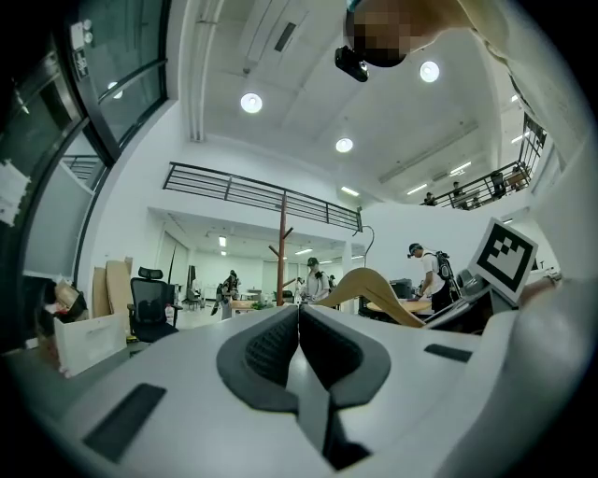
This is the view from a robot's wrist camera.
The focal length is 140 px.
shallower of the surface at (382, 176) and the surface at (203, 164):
the surface at (203, 164)
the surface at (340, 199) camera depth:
19.1 ft
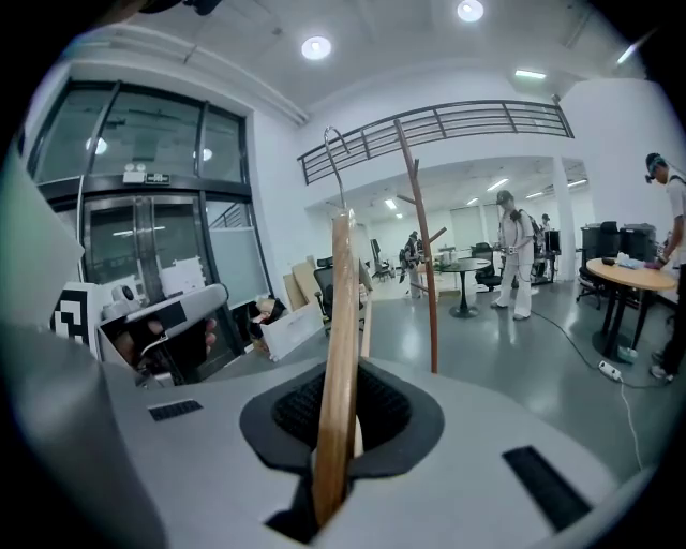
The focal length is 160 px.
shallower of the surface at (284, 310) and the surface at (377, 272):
the surface at (284, 310)
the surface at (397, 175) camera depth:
9.7 ft
